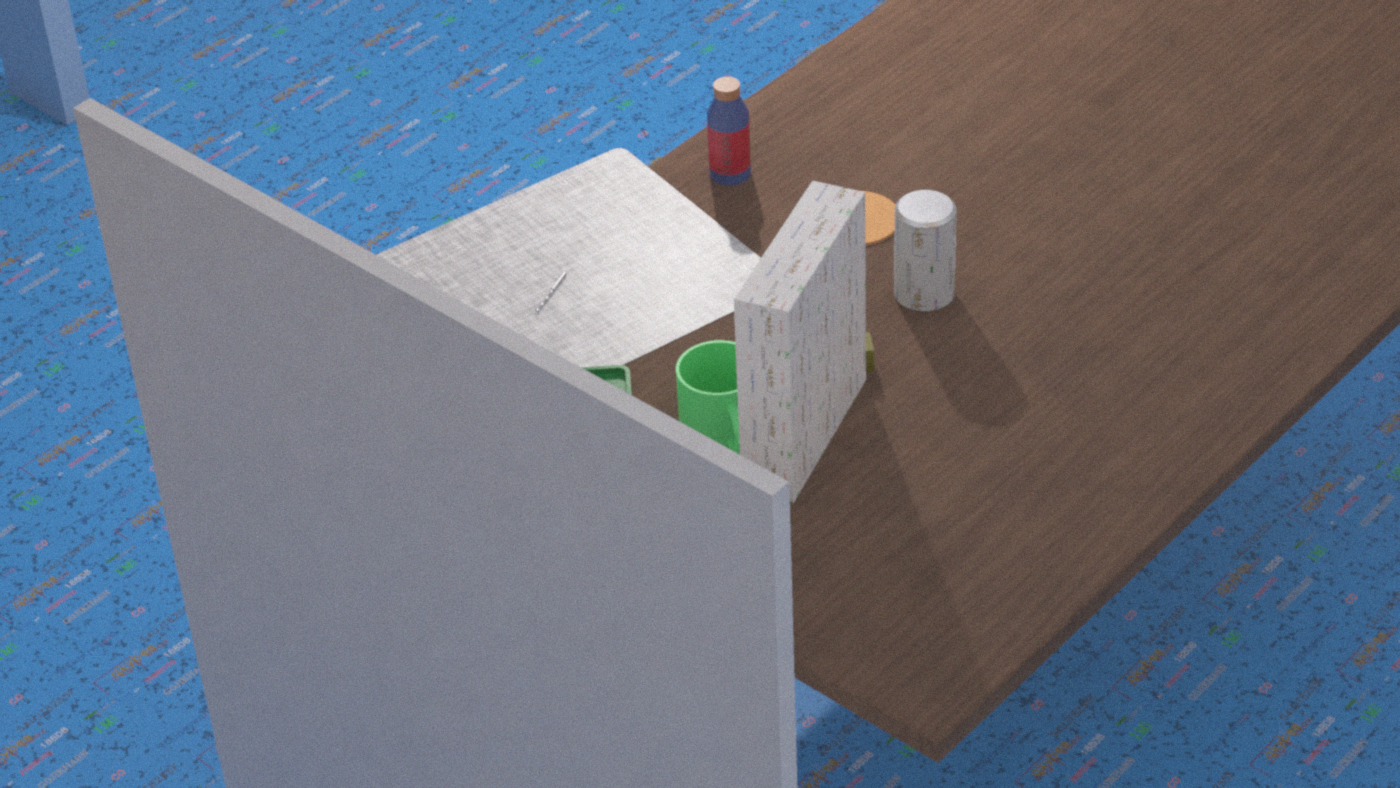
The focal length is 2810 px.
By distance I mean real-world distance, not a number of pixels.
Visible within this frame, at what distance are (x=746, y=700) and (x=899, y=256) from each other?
0.83 m

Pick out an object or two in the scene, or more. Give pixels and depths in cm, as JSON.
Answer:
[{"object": "bottle", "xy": [728, 134], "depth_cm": 319.5}]

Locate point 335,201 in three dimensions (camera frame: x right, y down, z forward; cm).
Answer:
(-56.0, -29.6, 430.8)

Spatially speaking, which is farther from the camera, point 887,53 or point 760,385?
point 887,53

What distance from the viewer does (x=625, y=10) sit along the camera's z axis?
4.68 metres

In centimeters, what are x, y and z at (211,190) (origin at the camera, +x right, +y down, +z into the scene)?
(-43.0, -17.9, 246.9)

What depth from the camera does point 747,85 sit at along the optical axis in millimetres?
4502

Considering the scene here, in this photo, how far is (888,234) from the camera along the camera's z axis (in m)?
3.15

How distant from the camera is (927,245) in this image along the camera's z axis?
9.798ft

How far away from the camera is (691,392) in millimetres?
2838

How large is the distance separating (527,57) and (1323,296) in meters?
1.87

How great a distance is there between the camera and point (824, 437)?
2874 millimetres

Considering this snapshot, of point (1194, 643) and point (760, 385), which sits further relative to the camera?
point (1194, 643)

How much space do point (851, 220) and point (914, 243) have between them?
217 millimetres

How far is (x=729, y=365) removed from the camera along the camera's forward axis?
9.544 ft

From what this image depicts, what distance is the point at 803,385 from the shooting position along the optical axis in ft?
9.07

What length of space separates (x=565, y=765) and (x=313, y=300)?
49.3cm

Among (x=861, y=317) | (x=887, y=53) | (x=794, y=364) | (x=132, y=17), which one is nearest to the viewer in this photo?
(x=794, y=364)
